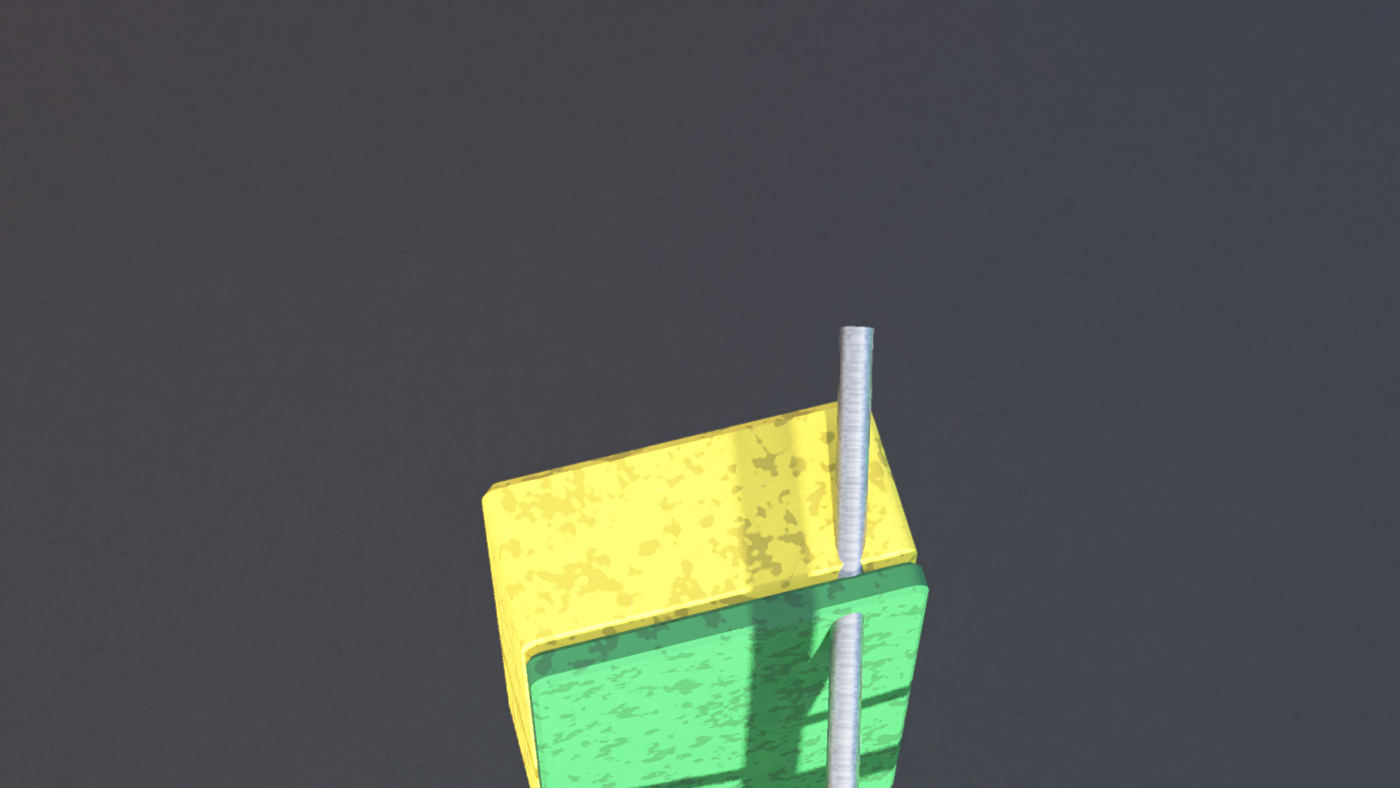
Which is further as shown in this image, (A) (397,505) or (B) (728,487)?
(A) (397,505)

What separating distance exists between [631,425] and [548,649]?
1.288 meters

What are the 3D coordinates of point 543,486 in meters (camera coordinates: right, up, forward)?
(-0.027, -0.016, 0.557)

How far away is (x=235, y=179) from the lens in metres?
1.902

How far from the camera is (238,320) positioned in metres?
1.860

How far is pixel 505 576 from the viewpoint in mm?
552

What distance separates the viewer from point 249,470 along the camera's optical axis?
1818 millimetres

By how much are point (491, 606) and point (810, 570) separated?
1.243 metres

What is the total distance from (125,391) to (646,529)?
1325 millimetres

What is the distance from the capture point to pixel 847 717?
550 mm

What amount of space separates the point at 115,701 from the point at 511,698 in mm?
1162

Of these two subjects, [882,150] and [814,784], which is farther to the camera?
[882,150]

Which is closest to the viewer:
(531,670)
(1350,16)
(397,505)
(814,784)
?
(531,670)

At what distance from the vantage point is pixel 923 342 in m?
1.860

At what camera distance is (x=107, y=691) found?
175.8 cm

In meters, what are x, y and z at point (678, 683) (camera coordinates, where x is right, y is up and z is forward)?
(-0.004, -0.051, 0.559)

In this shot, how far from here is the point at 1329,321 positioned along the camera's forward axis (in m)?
1.870
